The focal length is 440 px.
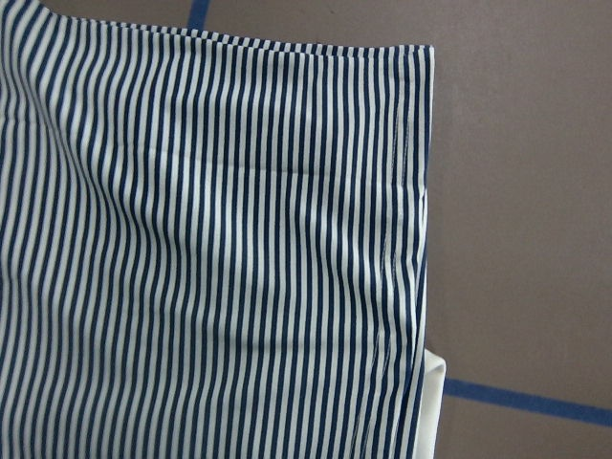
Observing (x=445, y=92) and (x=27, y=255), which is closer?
(x=27, y=255)

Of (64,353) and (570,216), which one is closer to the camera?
(64,353)

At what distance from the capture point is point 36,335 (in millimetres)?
240

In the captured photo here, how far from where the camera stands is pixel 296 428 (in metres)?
0.24

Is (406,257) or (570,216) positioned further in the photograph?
(570,216)

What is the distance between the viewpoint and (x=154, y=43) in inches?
10.05

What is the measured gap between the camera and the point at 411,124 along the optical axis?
252 millimetres

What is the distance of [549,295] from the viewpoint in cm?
25.9

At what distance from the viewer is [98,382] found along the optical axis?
0.24 meters

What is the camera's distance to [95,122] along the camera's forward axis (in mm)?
247

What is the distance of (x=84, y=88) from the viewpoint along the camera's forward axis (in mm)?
251

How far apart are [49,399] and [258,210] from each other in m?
0.15

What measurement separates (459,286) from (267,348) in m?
0.12

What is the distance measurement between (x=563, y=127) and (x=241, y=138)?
194 millimetres

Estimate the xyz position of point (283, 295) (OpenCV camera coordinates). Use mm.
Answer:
(-13, 37, 241)

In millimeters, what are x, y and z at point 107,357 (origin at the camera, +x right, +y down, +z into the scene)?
(-109, 70, 240)

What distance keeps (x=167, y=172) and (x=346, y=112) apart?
0.345ft

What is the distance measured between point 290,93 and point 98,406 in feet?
0.66

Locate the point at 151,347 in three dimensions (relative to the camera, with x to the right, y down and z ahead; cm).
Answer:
(-8.5, 6.5, 24.0)

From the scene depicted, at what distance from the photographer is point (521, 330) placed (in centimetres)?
25.7

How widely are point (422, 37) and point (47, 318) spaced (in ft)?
0.88
